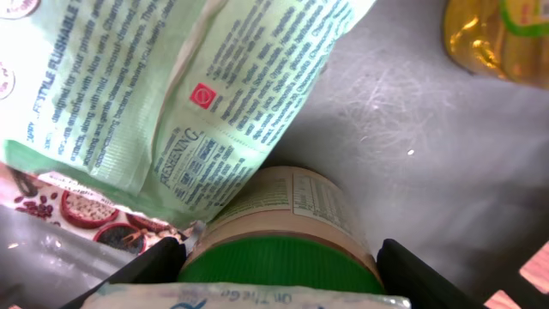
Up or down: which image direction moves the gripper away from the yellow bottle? down
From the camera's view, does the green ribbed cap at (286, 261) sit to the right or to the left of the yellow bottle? left
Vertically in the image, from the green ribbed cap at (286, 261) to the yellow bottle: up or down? up
